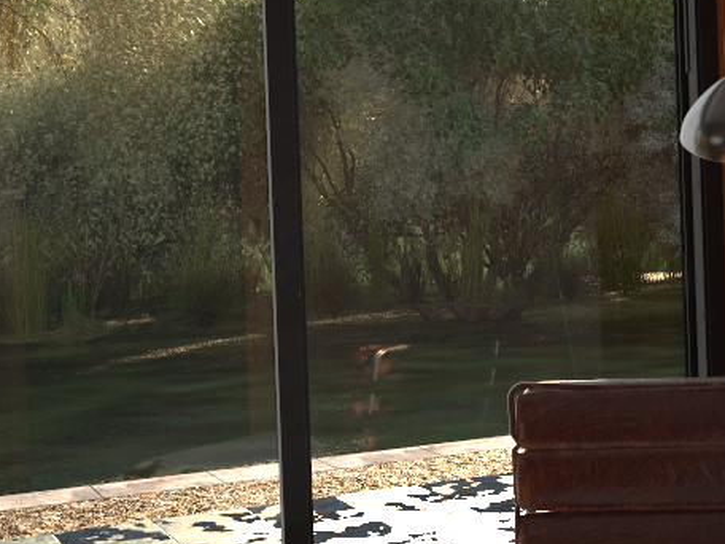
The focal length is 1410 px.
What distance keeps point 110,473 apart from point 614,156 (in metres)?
1.36

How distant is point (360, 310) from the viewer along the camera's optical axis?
3.09m

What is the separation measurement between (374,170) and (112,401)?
0.74 meters

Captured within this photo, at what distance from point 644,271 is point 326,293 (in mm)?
811

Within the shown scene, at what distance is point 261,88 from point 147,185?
31 centimetres

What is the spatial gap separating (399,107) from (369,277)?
382 millimetres

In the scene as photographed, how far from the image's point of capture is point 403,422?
314 centimetres

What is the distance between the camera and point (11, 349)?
2787 mm

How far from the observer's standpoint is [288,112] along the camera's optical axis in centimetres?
297

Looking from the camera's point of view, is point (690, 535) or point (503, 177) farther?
point (503, 177)

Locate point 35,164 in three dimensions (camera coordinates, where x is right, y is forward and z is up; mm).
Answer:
(-632, 2789, 210)

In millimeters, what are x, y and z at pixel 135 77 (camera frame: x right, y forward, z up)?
(-452, 2852, 391)

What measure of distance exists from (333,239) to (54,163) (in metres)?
0.61

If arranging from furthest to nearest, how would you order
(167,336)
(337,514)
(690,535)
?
(337,514) > (167,336) > (690,535)

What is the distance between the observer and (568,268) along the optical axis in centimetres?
328

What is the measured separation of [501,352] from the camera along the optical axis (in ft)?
10.6

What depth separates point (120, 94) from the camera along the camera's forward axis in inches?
112

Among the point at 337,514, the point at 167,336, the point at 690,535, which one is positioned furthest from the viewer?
the point at 337,514

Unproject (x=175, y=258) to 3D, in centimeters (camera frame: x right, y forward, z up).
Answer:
(-38, 290, 3)

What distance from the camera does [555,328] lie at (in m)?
3.27

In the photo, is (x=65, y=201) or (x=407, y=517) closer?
(x=65, y=201)

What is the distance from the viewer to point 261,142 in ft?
9.69

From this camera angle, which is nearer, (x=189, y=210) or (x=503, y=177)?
(x=189, y=210)
